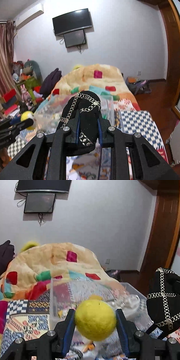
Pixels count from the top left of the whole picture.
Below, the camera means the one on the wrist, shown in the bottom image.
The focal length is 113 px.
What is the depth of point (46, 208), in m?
1.081
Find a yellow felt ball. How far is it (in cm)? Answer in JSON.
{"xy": [95, 320], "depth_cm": 9.9}
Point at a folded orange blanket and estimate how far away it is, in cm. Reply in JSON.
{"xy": [59, 260], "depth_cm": 74.2}
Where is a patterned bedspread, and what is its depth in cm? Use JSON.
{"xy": [22, 325], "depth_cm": 20.8}
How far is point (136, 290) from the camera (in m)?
0.339
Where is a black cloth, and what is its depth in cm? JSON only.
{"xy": [167, 304], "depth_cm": 13.8}
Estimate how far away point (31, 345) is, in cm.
6.3
